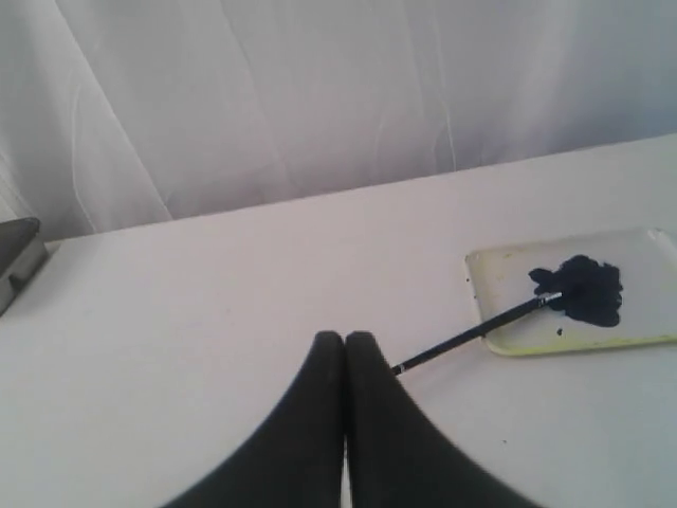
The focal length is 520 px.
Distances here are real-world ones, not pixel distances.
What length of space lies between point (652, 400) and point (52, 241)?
3.375 ft

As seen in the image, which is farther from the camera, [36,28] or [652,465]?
[36,28]

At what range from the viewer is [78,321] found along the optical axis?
788 mm

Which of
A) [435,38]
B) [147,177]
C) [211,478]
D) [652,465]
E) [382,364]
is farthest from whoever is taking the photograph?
[147,177]

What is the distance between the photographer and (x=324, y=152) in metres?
0.971

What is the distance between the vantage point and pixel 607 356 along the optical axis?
53.7 centimetres

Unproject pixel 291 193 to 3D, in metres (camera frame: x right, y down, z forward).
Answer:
(-0.090, -0.073, 1.022)

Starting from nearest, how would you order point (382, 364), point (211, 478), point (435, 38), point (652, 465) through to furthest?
point (211, 478), point (382, 364), point (652, 465), point (435, 38)

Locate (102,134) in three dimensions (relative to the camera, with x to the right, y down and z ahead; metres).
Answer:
(-0.427, -0.173, 0.954)

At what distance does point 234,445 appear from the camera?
545 mm

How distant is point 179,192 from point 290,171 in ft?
0.738

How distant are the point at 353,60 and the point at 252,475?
85.8 centimetres

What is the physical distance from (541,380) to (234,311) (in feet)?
1.328

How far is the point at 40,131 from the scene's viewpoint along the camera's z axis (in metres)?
0.951

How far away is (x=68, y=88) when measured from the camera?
90.2cm

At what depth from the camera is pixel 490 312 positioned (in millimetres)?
620

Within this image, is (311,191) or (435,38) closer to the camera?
(435,38)

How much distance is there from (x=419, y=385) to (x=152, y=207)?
70.2 centimetres

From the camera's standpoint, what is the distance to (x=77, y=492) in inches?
20.99

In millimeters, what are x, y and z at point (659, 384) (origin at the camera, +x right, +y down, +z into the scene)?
(304, 146, 496)

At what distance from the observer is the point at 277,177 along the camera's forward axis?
39.53 inches

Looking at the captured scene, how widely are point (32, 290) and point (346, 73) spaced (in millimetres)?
648

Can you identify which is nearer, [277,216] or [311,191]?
[277,216]
